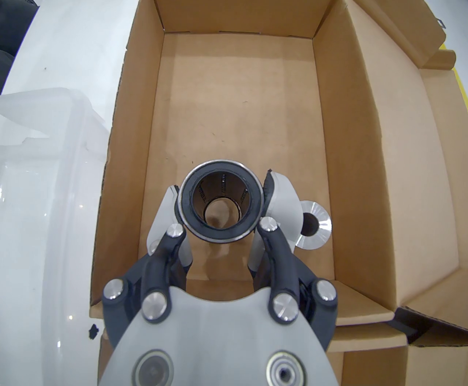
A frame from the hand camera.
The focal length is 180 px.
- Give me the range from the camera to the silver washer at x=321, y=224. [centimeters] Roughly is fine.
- 13 centimeters.
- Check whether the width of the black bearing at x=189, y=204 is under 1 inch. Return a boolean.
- False
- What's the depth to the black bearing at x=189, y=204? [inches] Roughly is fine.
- 4 inches.
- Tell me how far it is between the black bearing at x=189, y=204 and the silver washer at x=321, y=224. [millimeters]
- 103 millimeters.
